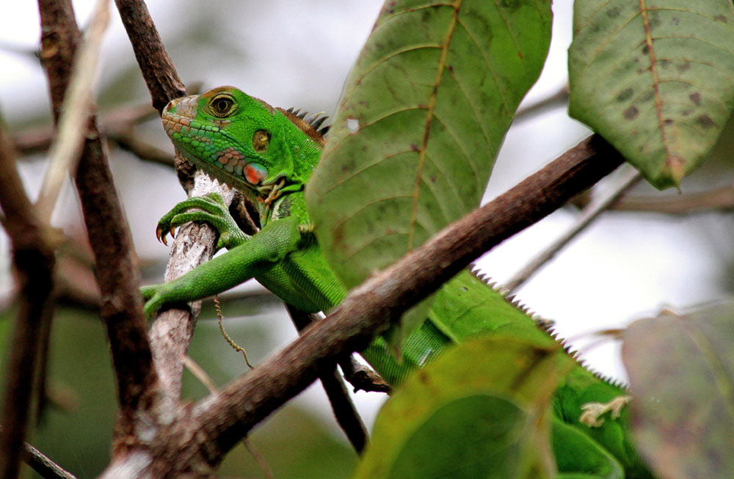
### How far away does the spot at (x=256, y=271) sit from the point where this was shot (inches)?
19.8 inches.

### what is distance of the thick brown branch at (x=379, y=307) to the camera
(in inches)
11.5 inches.

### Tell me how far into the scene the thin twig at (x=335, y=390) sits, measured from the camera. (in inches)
17.6 inches.

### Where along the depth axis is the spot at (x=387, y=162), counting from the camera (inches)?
12.4 inches.

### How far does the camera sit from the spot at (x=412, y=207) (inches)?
12.4 inches.

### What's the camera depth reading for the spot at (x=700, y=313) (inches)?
11.9 inches.

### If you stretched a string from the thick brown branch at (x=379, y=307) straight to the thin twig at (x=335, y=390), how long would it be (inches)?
6.4 inches.

